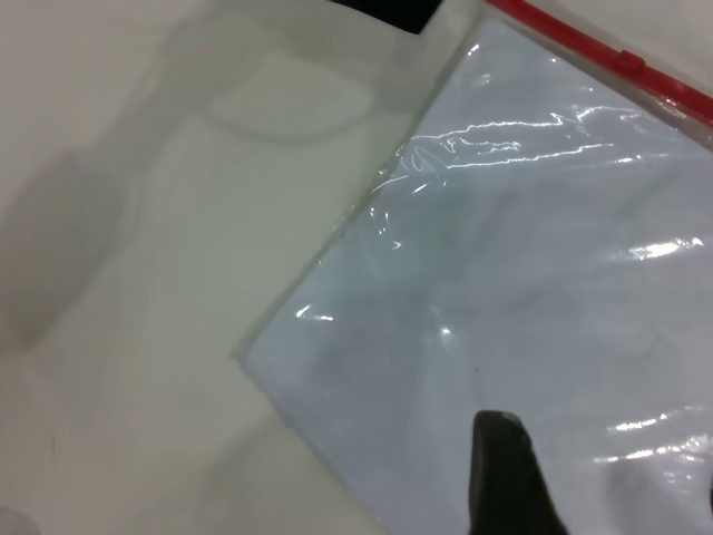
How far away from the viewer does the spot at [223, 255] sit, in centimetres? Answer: 38
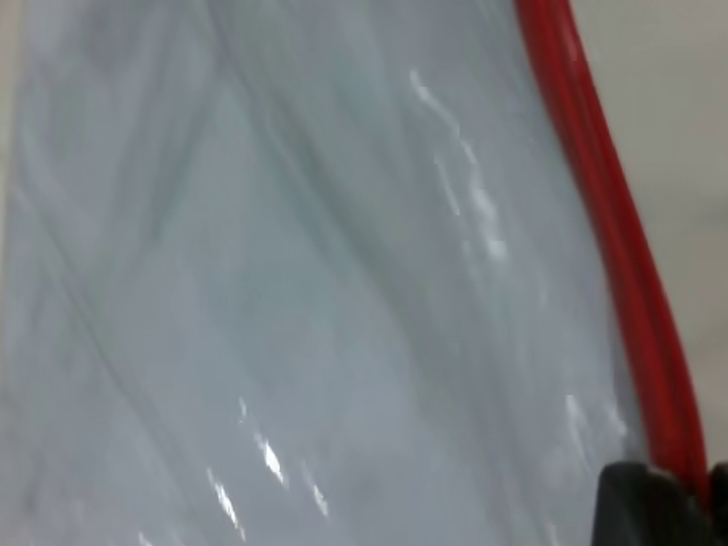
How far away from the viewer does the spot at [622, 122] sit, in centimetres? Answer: 27
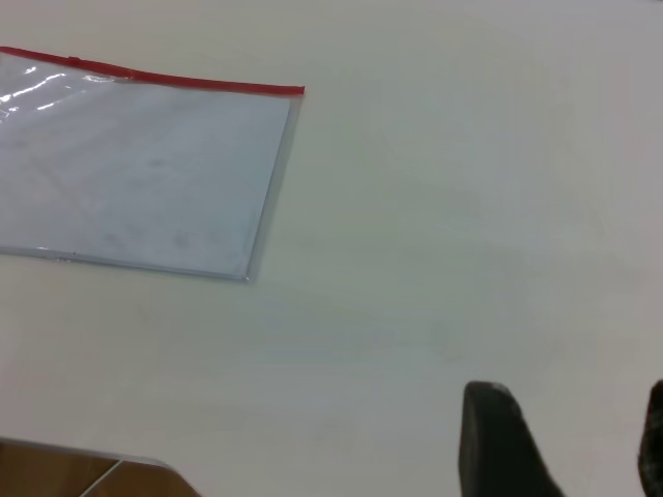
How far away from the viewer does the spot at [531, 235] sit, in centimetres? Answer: 55
